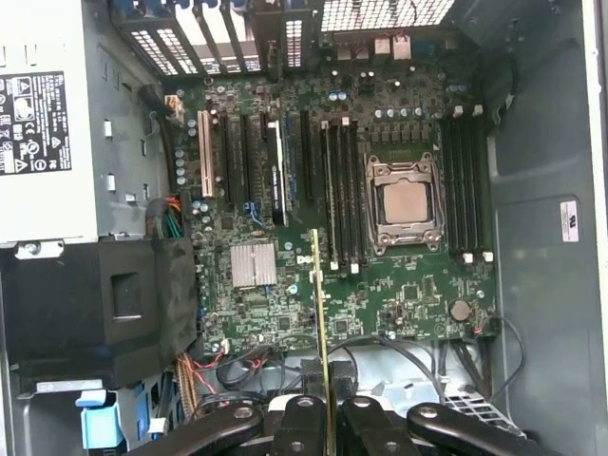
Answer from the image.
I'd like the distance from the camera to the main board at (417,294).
Around 38.9 cm
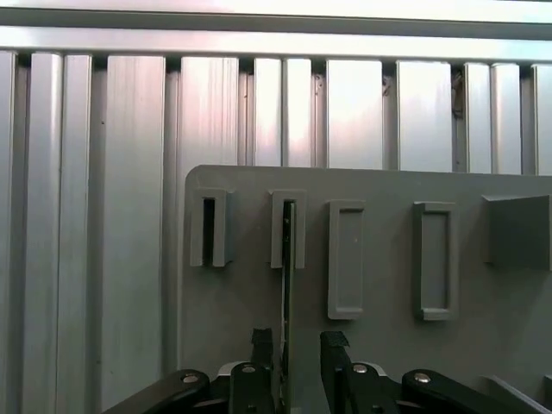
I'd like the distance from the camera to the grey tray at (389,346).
Around 17.7 cm
